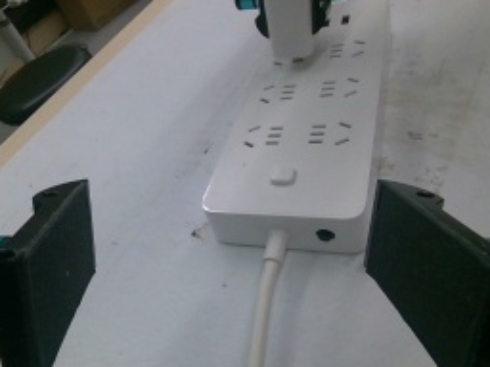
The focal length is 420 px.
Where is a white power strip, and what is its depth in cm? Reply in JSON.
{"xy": [293, 180], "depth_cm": 21.9}
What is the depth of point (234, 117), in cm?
32.4
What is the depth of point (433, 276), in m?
0.08
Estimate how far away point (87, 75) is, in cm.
51.0
